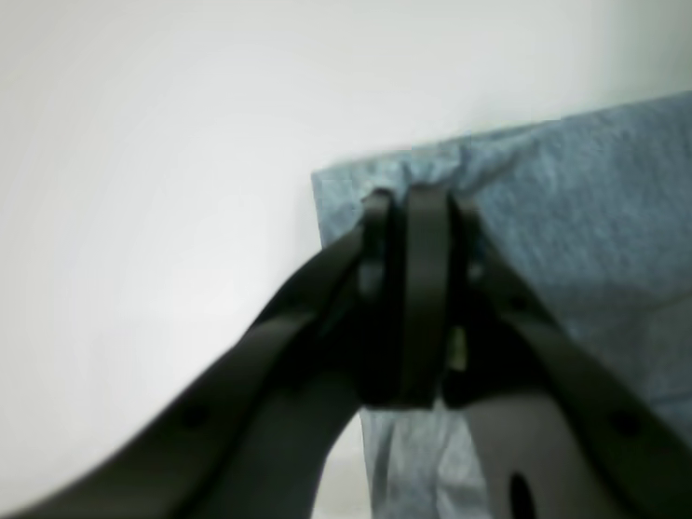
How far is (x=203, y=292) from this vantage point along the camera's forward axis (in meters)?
0.18

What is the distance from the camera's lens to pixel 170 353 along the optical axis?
18.7cm

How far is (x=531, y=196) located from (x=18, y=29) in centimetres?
17.6

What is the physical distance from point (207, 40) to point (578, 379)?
6.28 inches

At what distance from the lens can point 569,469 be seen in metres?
0.06

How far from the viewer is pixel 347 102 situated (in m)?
0.17

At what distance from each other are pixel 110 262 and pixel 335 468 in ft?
0.34

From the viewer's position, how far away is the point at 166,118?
0.18 metres

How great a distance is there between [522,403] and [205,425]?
0.148 ft

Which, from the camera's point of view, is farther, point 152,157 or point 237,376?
point 152,157

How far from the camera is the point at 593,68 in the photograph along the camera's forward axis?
159 mm

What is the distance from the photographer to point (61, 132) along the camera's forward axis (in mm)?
183

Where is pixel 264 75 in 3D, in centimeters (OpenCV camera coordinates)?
(-2.6, -6.1, 17.3)

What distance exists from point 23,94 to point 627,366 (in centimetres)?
21.5

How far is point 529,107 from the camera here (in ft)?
0.54

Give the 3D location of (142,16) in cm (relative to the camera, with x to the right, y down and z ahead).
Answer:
(-6.5, -8.0, 17.6)

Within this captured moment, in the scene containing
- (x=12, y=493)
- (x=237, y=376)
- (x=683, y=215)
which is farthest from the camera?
(x=12, y=493)

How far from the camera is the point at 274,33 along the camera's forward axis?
171 millimetres

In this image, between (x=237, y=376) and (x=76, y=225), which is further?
(x=76, y=225)

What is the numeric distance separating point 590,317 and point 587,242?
2.3 cm

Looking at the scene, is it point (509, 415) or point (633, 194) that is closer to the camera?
point (509, 415)

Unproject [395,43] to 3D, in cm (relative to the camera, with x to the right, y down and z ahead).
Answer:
(1.7, -7.2, 16.7)

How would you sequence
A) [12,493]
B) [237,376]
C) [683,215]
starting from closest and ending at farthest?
[237,376] → [683,215] → [12,493]
